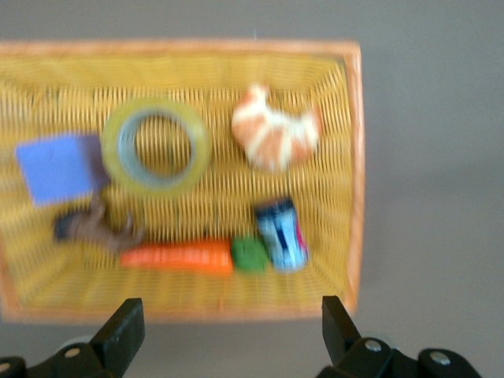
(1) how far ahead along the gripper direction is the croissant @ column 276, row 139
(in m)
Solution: 0.170m
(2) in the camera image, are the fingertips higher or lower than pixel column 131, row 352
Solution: higher
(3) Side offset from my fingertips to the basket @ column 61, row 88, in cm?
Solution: left: 20.5cm
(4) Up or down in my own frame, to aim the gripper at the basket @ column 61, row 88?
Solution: up
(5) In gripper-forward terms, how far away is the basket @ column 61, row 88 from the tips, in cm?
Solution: 19.9cm
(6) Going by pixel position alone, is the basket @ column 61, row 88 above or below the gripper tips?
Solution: above
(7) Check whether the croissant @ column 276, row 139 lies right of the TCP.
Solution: yes
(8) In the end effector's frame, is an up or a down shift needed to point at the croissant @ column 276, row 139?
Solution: up
